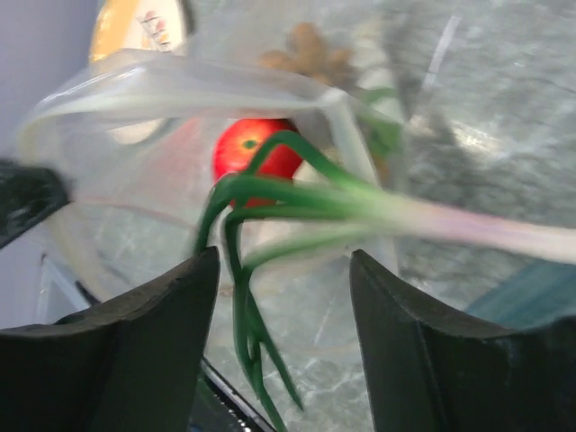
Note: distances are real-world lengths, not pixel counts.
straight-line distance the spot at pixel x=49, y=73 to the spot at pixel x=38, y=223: 21.5 in
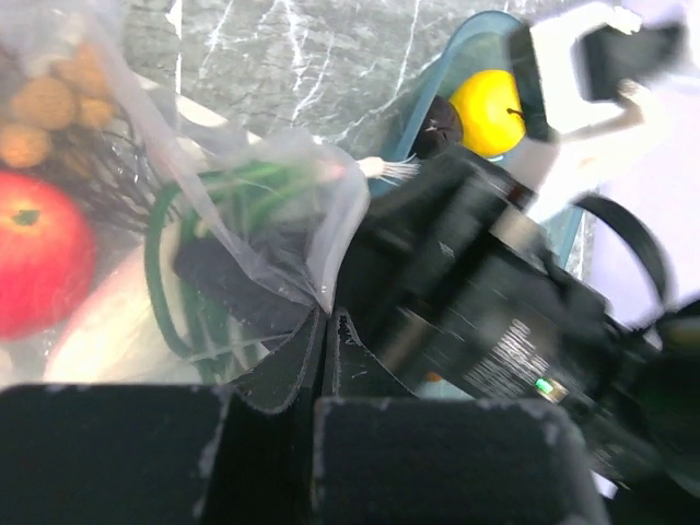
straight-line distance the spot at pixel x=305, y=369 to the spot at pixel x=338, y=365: 0.3 in
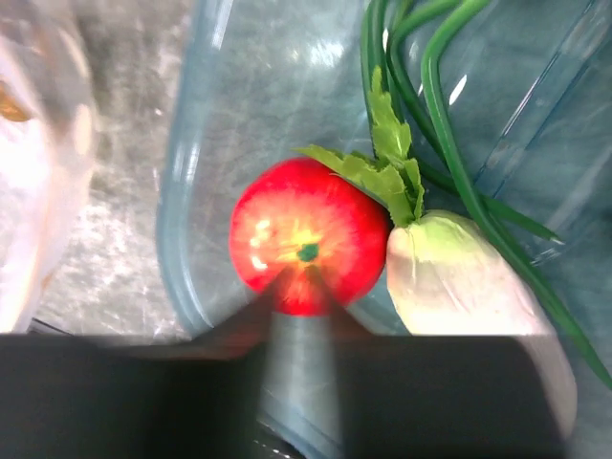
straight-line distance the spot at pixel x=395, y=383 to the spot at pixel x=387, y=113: 5.2 in
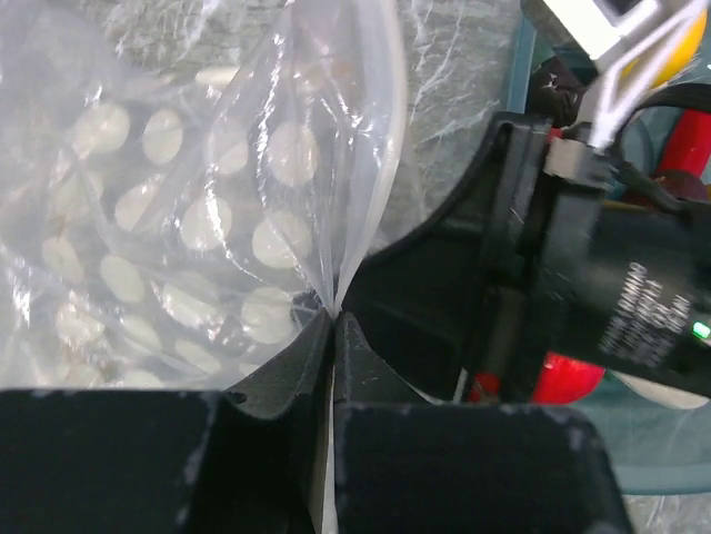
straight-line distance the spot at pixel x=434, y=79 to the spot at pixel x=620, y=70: 8.2 in
